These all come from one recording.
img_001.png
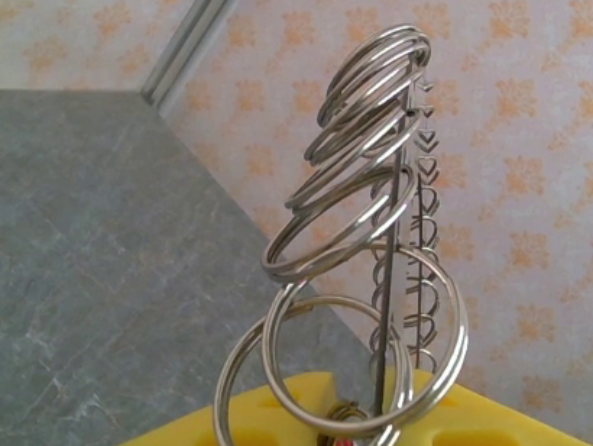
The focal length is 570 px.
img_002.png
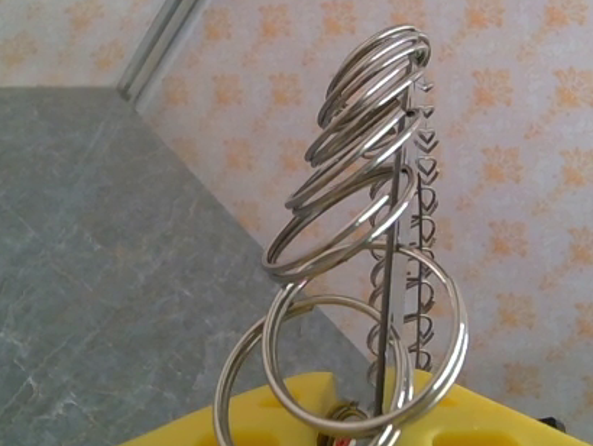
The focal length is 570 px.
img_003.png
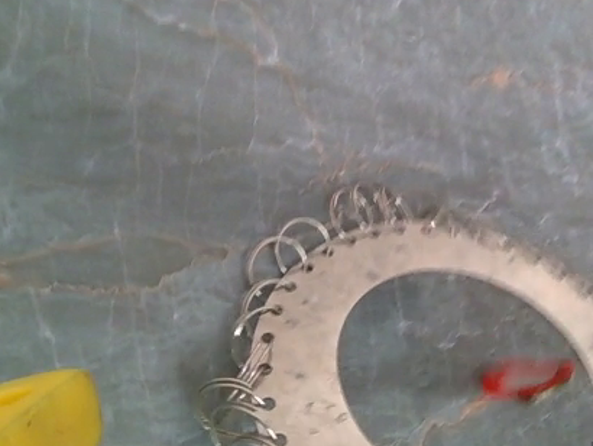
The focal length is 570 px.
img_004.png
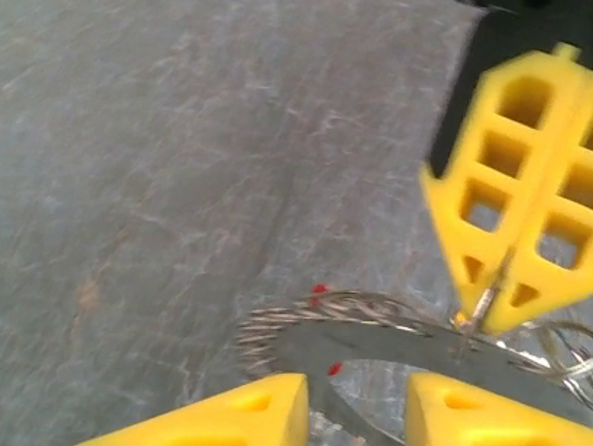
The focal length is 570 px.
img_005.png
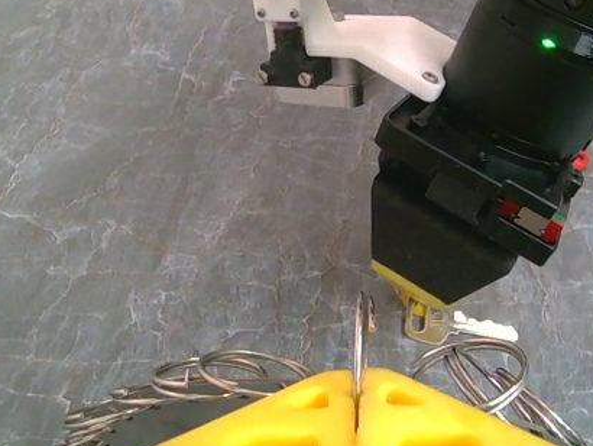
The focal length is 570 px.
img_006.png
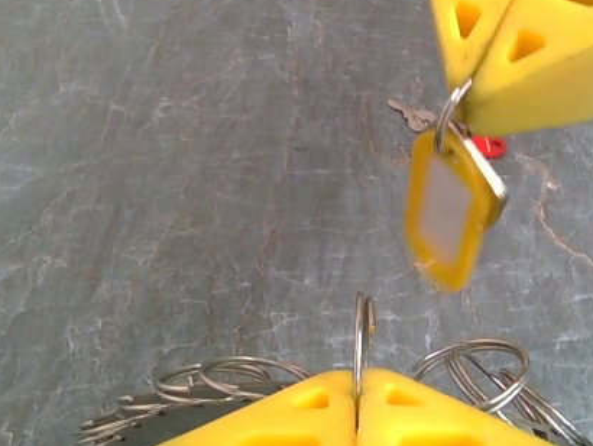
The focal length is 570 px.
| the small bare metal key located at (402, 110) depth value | 15 inches. |
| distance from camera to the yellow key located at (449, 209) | 4 inches. |
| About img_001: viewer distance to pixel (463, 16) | 26 inches. |
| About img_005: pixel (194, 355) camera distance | 10 inches. |
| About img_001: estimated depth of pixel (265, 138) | 33 inches. |
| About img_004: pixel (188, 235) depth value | 14 inches. |
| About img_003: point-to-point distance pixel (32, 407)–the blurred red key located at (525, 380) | 10 inches. |
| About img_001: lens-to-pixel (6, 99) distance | 26 inches. |
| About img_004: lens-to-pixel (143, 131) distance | 16 inches. |
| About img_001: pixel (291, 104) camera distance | 32 inches. |
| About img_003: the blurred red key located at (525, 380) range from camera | 11 inches. |
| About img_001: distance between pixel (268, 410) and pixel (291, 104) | 30 inches. |
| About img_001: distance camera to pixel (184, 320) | 23 inches. |
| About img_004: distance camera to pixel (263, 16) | 20 inches. |
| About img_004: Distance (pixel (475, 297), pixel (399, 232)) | 9 inches. |
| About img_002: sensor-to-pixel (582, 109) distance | 24 inches. |
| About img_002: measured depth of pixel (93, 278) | 22 inches. |
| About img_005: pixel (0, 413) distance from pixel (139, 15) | 11 inches. |
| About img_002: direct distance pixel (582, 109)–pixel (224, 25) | 20 inches. |
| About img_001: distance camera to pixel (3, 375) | 17 inches. |
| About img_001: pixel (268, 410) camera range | 3 inches. |
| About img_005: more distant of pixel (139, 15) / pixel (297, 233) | Pixel (139, 15). |
